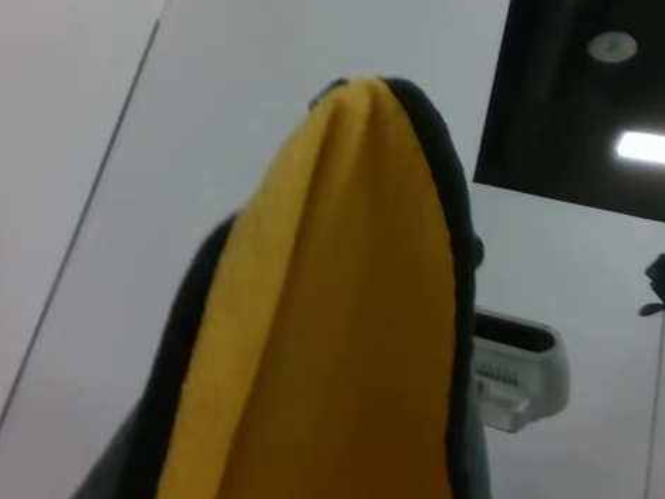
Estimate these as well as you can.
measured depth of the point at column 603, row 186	4871 mm
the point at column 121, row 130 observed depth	929 mm
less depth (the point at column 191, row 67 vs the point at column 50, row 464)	the point at column 50, row 464
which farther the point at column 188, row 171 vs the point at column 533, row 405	the point at column 188, row 171
